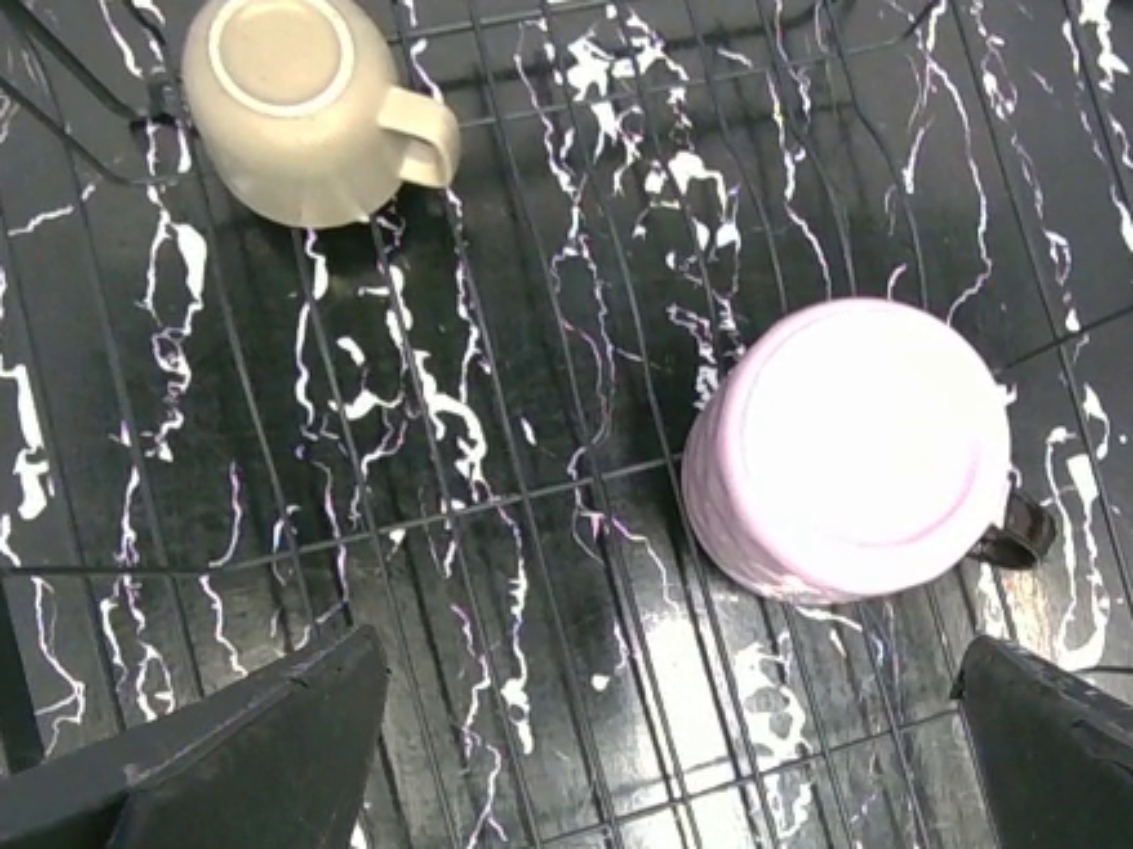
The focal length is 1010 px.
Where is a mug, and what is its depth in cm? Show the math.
Position in the image: (310, 127)
Edge pixels: (225, 180), (386, 43)
Span in pixels = √((386 - 225)² + (180 - 43)²) = 211 px
Real span ≈ 6.5 cm
Depth = focal length · real span / span in pixels = 1010 · 6.5 / 211 = 31.1 cm
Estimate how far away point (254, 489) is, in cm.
35.3
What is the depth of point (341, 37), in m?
0.29
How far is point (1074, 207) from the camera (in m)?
0.41
